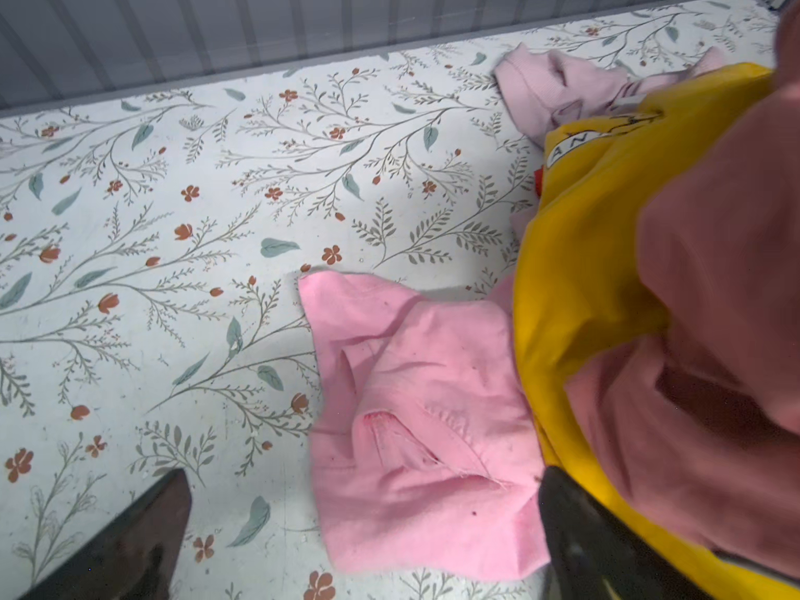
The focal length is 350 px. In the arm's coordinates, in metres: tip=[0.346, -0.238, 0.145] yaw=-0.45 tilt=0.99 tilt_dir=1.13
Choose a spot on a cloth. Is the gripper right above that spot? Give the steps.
Cloth: at (556, 90)
Going straight down, the gripper lands at: (363, 499)
Gap right in the picture ≈ 0.199 m
Gap up in the picture ≈ 0.336 m
Picture right, in the arm's axes = (cos(yaw), sin(yaw)) = (cos(-0.45), sin(-0.45)) = (0.900, -0.435)
Picture up, in the arm's axes = (-sin(yaw), cos(yaw)) = (0.435, 0.900)
Move = gap right × picture right + gap up × picture up = 0.199 × (0.900, -0.435) + 0.336 × (0.435, 0.900) = (0.325, 0.216) m
New position = tip + move = (0.346, -0.238) + (0.325, 0.216) = (0.671, -0.022) m
Distance to move = √(0.325² + 0.216²) = 0.390 m
Lined up (within 0.02 m)? 0.390 ≥ 0.02, so no
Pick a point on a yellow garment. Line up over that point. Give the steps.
Yellow garment: at (583, 307)
Going straight down, the gripper lands at: (363, 499)
Gap right in the picture ≈ 0.110 m
Gap up in the picture ≈ 0.075 m
Picture right, in the arm's axes = (cos(yaw), sin(yaw)) = (cos(-0.45), sin(-0.45)) = (0.900, -0.435)
Picture up, in the arm's axes = (-sin(yaw), cos(yaw)) = (0.435, 0.900)
Move = gap right × picture right + gap up × picture up = 0.110 × (0.900, -0.435) + 0.075 × (0.435, 0.900) = (0.132, 0.020) m
New position = tip + move = (0.346, -0.238) + (0.132, 0.020) = (0.478, -0.218) m
Distance to move = √(0.132² + 0.020²) = 0.134 m
Lined up before the move (within 0.02 m)? 0.134 ≥ 0.02, so no
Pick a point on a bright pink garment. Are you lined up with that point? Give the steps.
Bright pink garment: at (427, 464)
Going straight down, the gripper lands at: (363, 499)
Gap right in the picture ≈ 0.034 m
Gap up in the picture ≈ 0.015 m
Picture right, in the arm's axes = (cos(yaw), sin(yaw)) = (cos(-0.45), sin(-0.45)) = (0.900, -0.435)
Picture up, in the arm's axes = (-sin(yaw), cos(yaw)) = (0.435, 0.900)
Move = gap right × picture right + gap up × picture up = 0.034 × (0.900, -0.435) + 0.015 × (0.435, 0.900) = (0.037, -0.001) m
New position = tip + move = (0.346, -0.238) + (0.037, -0.001) = (0.383, -0.239) m
Distance to move = √(0.037² + (-0.001)²) = 0.037 m
Lined up (within 0.02 m)? 0.037 ≥ 0.02, so no
